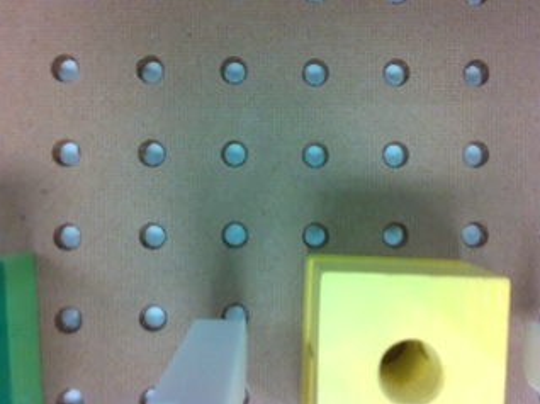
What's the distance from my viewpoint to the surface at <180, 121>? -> Approx. 16.0 centimetres
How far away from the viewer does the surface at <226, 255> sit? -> Approx. 16.2 centimetres
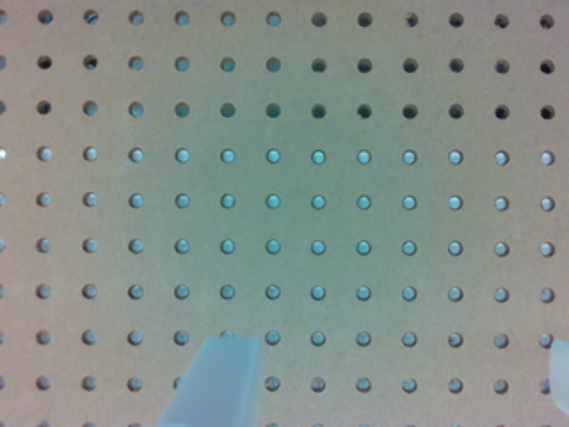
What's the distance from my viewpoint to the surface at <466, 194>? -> Approx. 30.6 centimetres
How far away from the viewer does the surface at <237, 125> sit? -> Approx. 30.6 centimetres
